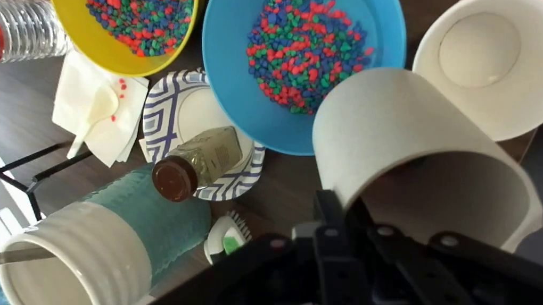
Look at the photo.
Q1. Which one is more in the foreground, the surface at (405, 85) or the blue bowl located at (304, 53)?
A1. the surface at (405, 85)

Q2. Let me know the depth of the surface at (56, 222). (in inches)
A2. 14.4 inches

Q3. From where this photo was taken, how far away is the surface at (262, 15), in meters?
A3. 0.387 meters

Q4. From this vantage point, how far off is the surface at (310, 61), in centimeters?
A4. 37.8 centimeters

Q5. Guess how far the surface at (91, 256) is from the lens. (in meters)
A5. 0.350 meters

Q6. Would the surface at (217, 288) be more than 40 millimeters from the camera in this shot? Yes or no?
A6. yes

